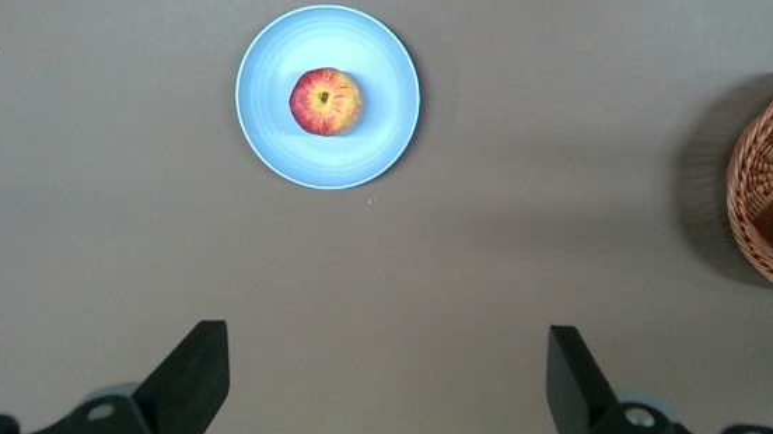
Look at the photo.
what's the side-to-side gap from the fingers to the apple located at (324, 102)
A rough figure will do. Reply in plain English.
To be in line with the apple located at (324, 102), the fingertips should slide 4in left.

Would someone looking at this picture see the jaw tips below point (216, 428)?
No.

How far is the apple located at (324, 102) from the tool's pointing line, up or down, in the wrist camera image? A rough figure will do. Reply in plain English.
Relative to where the jaws point in the wrist view, the apple located at (324, 102) is 3in up.

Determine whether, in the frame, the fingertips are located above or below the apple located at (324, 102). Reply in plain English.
In the frame, the fingertips are below the apple located at (324, 102).

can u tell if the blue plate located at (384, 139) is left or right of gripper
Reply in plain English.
With respect to the fingers, the blue plate located at (384, 139) is located on the left.

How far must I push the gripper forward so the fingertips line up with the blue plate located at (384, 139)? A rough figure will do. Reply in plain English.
Measured along the approach axis, the fingertips are short of the blue plate located at (384, 139) by 17in.

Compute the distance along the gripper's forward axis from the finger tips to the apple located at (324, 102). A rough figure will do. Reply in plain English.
Along where the gripper points, the separation between its tips and the apple located at (324, 102) is 15in.

